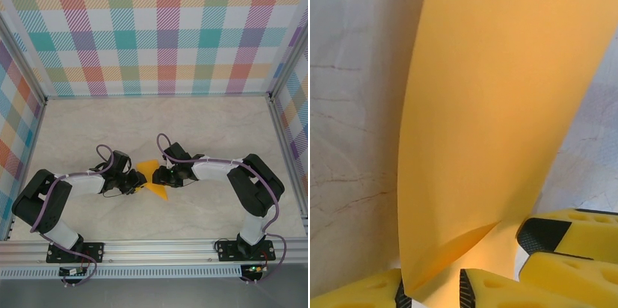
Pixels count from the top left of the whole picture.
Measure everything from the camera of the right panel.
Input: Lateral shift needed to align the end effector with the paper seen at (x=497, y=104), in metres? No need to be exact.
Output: About 0.02 metres to the right.
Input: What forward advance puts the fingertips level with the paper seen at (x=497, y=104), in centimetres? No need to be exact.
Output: 3 centimetres in the pointing direction.
